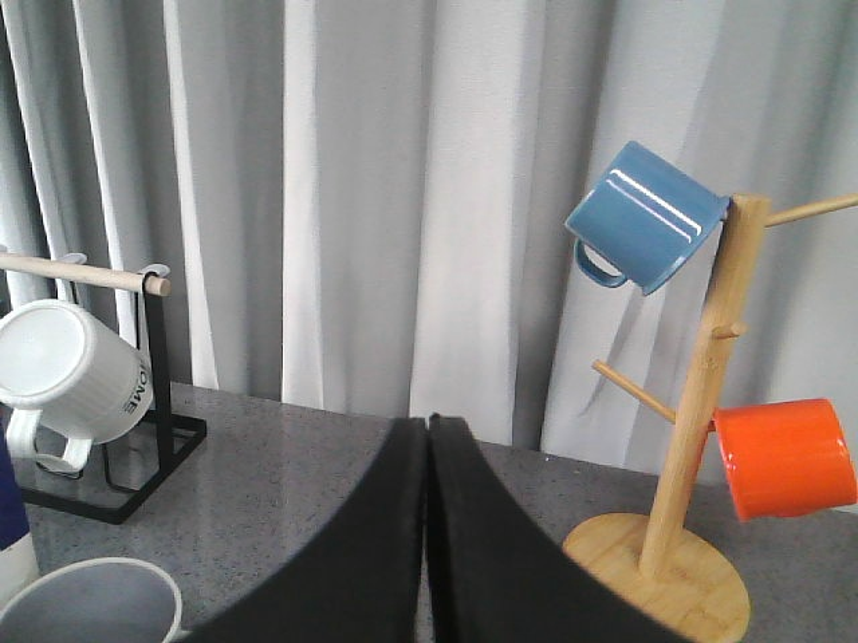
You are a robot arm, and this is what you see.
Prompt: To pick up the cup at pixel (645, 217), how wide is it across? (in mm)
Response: The breadth of the cup at pixel (645, 217) is about 66 mm.

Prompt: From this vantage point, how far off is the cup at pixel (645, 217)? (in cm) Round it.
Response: From the viewpoint of this photo, the cup at pixel (645, 217) is 37 cm away.

